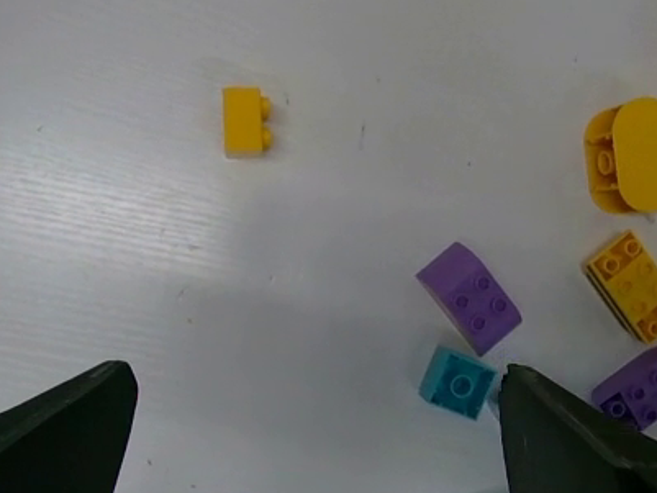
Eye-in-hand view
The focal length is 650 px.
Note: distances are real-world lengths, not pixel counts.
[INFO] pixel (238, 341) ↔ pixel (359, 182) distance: 4.4 in
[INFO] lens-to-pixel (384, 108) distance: 14.6 in
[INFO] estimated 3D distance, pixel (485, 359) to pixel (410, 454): 2.8 in
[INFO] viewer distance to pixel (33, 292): 13.6 in
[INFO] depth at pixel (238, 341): 14.2 in
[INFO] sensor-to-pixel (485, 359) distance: 15.0 in
